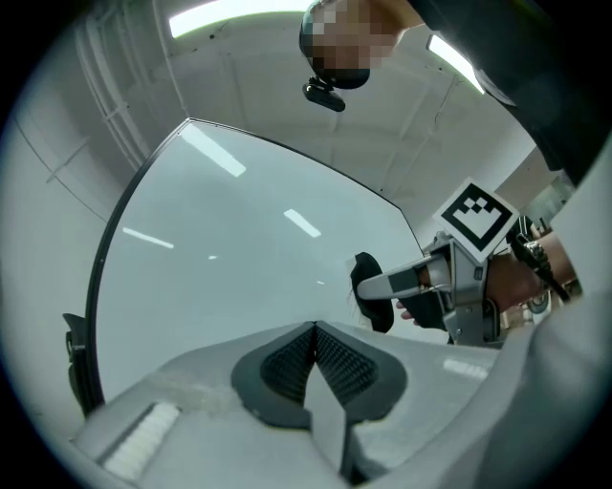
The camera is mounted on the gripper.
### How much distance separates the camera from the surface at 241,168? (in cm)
roughly 28.9 cm

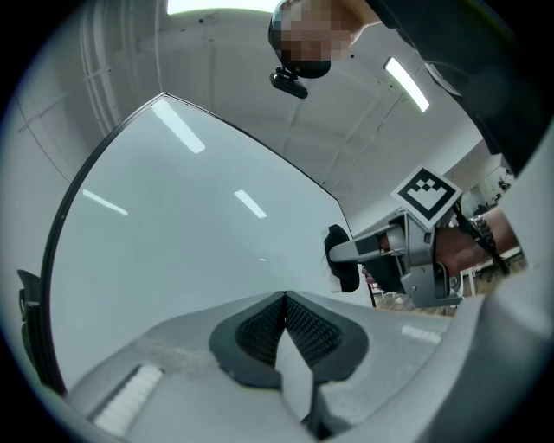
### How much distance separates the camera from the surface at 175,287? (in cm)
roughly 14.2 cm

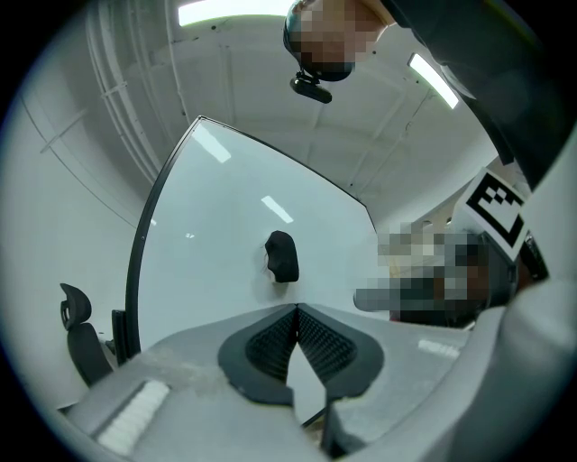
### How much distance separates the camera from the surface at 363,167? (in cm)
roughly 234.1 cm

